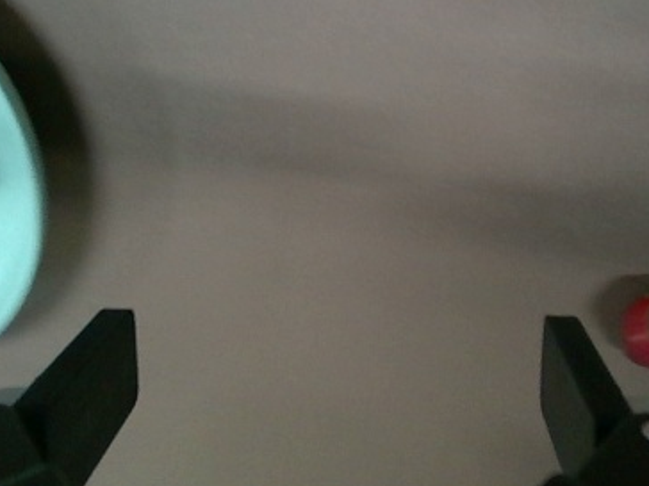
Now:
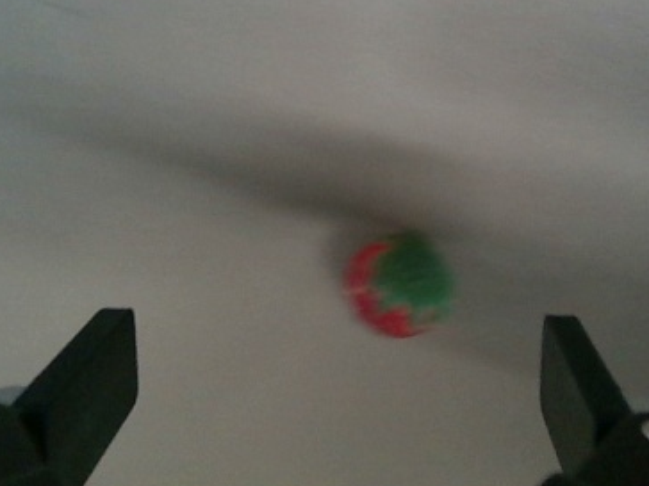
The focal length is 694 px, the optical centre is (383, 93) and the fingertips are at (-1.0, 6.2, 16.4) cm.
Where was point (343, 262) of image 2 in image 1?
[617, 313]
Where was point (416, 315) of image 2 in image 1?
out of view
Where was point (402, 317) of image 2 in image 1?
out of view
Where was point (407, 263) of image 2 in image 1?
out of view
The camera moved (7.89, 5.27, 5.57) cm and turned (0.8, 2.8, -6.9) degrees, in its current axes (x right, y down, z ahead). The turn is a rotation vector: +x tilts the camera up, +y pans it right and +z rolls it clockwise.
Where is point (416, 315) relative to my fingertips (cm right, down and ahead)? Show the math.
In image 1: out of view, so can't triangulate
Estimated depth: about 20.4 cm
Right of the camera = (x - centre x) * depth / focal length = (416 - 383) * 20.4 / 694 = 1.0 cm
Down from the camera = (y - centre y) * depth / focal length = (315 - 93) * 20.4 / 694 = 6.5 cm
From the fingertips = (right, down, depth) - fingertips = (1.0, 6.5, 20.4) - (-1.0, 6.2, 16.4) = (2.0, 0.3, 4.0) cm
Is that point where the fingertips would close? no
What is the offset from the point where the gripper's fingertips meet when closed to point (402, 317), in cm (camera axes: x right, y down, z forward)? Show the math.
In image 1: out of view, so can't triangulate
Estimated depth: about 20.3 cm
Right of the camera = (x - centre x) * depth / focal length = (402 - 383) * 20.3 / 694 = 0.6 cm
Down from the camera = (y - centre y) * depth / focal length = (317 - 93) * 20.3 / 694 = 6.6 cm
From the fingertips = (right, down, depth) - fingertips = (0.6, 6.6, 20.3) - (-1.0, 6.2, 16.4) = (1.6, 0.4, 3.9) cm
Is that point where the fingertips would close? no
